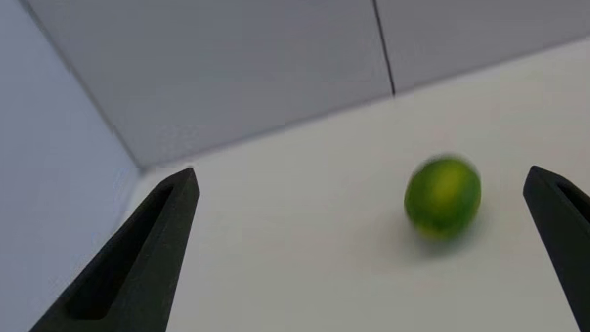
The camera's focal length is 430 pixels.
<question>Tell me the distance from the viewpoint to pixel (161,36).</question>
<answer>0.573 meters</answer>
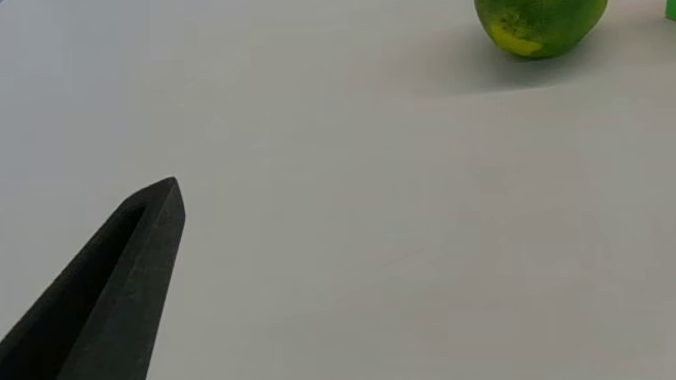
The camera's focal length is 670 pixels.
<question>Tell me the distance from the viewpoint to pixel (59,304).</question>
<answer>0.090 meters</answer>
